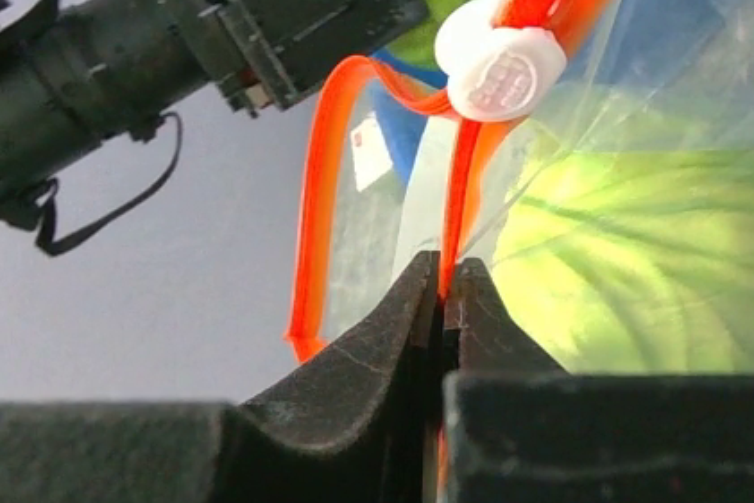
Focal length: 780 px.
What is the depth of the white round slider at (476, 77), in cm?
10.7
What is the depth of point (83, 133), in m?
0.322
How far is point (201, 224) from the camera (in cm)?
73.9
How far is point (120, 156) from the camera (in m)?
0.706
